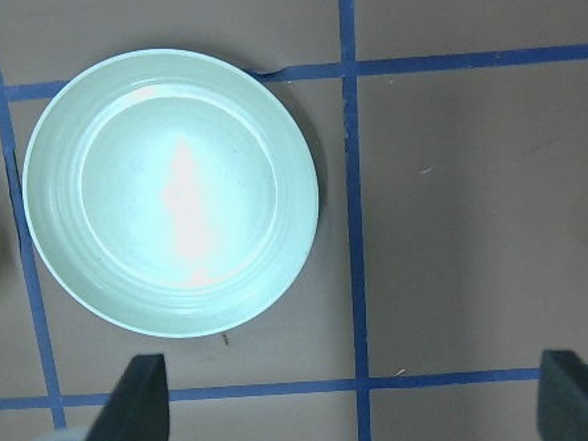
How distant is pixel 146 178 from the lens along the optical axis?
42.9cm

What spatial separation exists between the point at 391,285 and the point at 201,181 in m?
0.156

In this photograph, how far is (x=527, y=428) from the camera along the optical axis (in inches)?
18.92

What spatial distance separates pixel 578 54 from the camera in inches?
15.92

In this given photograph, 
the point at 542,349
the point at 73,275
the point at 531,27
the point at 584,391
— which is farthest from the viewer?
the point at 542,349

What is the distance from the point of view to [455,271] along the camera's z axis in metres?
0.447

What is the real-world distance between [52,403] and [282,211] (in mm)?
239

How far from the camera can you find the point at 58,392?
0.481m

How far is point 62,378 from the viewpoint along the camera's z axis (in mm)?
478

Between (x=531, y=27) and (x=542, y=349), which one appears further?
(x=542, y=349)

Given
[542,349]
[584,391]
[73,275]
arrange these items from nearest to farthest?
[584,391], [73,275], [542,349]

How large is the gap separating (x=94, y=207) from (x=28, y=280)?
8.0 centimetres

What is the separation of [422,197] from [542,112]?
0.323 ft

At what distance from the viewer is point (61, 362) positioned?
0.474 m

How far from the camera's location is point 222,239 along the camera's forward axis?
0.438m

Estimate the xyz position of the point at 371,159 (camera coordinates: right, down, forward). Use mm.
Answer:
(54, -43, 426)

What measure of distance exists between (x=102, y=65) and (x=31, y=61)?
0.198 ft

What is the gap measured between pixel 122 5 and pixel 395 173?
0.214 metres

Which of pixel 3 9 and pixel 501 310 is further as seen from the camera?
pixel 501 310

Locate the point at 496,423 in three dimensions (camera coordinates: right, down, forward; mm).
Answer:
(158, 158, 480)

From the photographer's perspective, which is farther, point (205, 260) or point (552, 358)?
point (205, 260)

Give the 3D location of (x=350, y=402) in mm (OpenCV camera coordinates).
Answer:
(44, 140, 477)

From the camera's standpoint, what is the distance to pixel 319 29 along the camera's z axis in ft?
1.327
